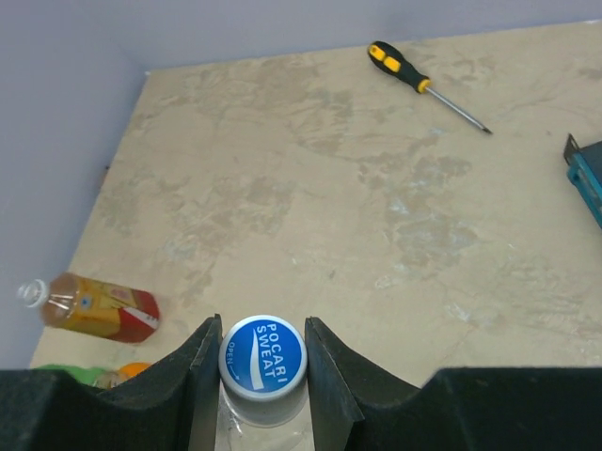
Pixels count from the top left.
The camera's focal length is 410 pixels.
Q: Estimate how far the spot at pixel <483, 359> lies from the spot at pixel <404, 101> in the physical scene.
A: roughly 12 in
Q: Where along the depth axis is the spot at pixel <99, 105>, counting from the camera?
A: roughly 28 in
Q: How far is the spot at pixel <560, 86> from me, looking through this camera?
A: roughly 18 in
Q: Quick one: depth of the spot at pixel <138, 195>?
A: roughly 26 in
Q: Which of the spot at pixel <185, 51> and the spot at pixel <470, 27> is at the front, depth-wise?
A: the spot at pixel <470, 27>
Q: Say how far the spot at pixel <560, 86> is from the spot at pixel <470, 27>.
A: roughly 5 in
Q: What's the camera depth reading for the spot at pixel <483, 359>?
A: roughly 15 in
